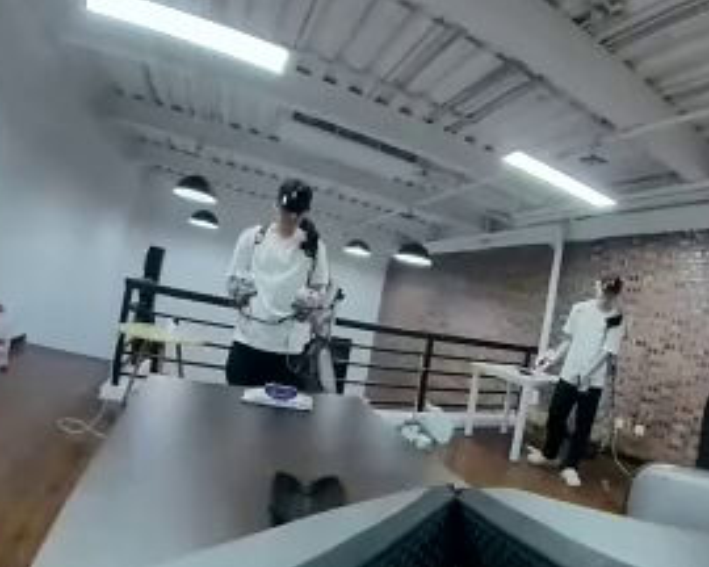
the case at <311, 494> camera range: 0.7 m.
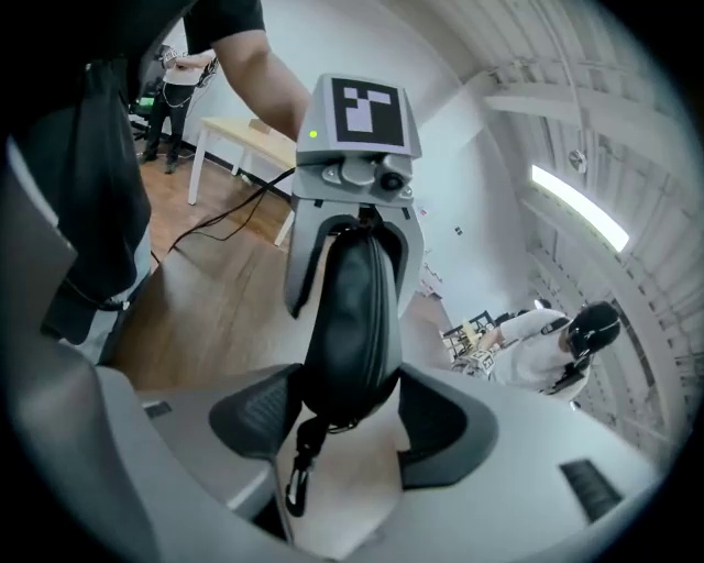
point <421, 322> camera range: 0.9 m.
